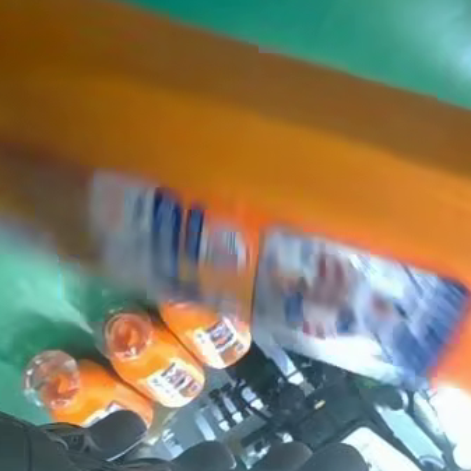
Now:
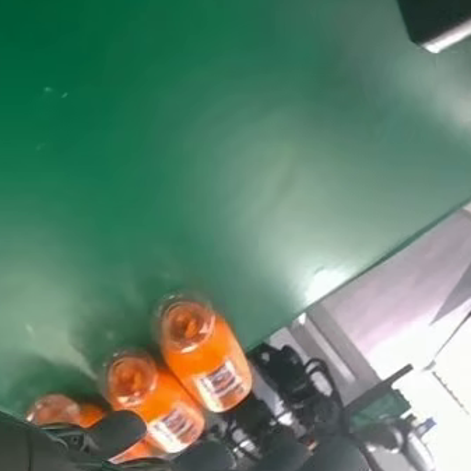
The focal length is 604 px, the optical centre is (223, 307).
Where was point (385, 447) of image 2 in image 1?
[391, 408]
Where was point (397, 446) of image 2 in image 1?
[403, 407]
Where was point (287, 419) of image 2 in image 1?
[295, 379]
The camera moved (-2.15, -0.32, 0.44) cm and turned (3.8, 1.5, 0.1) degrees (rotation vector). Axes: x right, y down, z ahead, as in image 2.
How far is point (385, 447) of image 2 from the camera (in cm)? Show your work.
Match in image 1: (391, 408)
Lens distortion: small
With the camera's turn undone = (391, 408) rotated by (-3.8, -1.5, -0.1) degrees = (376, 449)
Parallax in x = 376 - 385 = -9 px, too small to triangulate
Depth by eye ≈ 182.3 cm
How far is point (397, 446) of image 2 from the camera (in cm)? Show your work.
Match in image 1: (403, 407)
Lens distortion: small
With the camera's turn undone = (403, 407) rotated by (-3.8, -1.5, -0.1) degrees = (388, 447)
Parallax in x = 388 - 397 = -9 px, too small to triangulate
Depth by eye ≈ 183.0 cm
